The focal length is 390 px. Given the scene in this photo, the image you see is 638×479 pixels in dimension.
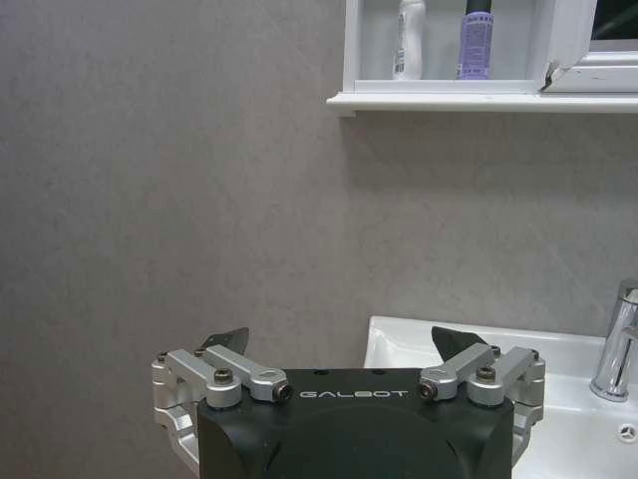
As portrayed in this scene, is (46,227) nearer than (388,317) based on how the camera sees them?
No

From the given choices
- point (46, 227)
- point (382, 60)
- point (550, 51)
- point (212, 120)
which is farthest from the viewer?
point (46, 227)

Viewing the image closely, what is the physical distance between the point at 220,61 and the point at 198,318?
1.701 ft

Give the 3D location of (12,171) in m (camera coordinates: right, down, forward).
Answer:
(-0.679, -0.160, 0.852)

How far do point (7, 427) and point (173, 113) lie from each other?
0.952 m

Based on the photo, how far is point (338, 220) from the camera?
2.418 ft

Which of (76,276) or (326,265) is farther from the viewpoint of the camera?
(76,276)

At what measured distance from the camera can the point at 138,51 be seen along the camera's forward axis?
745 mm

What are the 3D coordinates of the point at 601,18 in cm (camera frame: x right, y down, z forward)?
(38.1, -30.7, 53.0)

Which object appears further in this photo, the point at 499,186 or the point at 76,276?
the point at 76,276

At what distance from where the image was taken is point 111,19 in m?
0.743

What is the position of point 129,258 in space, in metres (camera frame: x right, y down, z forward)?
(-0.416, 0.032, 0.842)

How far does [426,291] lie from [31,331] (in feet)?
3.043

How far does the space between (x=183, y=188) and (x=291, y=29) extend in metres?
0.361

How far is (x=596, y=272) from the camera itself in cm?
67.0

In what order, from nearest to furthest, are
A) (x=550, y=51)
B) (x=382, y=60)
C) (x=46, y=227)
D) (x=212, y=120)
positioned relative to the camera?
(x=550, y=51) → (x=382, y=60) → (x=212, y=120) → (x=46, y=227)

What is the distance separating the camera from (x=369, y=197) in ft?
2.352

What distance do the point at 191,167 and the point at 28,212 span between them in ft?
1.370

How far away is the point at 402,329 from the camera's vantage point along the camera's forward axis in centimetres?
72.9

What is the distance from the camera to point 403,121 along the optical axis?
67.9cm

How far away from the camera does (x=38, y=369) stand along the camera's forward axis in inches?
37.74

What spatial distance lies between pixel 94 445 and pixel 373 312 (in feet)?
2.632

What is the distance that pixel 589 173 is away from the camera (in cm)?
64.1
